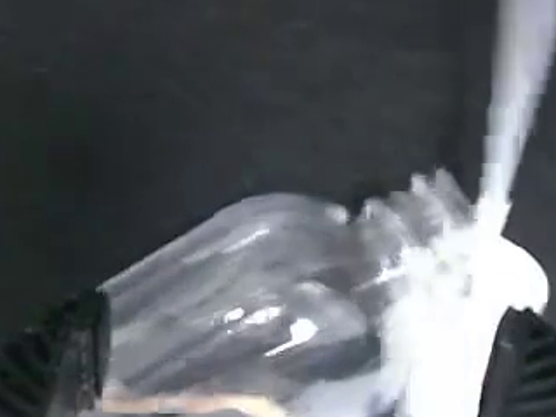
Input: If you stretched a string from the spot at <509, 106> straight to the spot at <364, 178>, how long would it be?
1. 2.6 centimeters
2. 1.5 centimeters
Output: 1.
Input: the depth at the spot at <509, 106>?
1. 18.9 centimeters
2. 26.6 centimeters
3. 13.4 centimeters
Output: 3.
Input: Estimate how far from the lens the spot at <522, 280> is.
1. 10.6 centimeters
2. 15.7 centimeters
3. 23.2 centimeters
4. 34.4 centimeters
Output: 2.
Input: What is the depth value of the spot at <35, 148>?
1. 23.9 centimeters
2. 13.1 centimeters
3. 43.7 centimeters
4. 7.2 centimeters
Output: 2.
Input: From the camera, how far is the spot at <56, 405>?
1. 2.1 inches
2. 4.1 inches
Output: 2.
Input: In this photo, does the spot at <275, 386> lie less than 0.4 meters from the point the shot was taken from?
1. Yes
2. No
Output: 1.
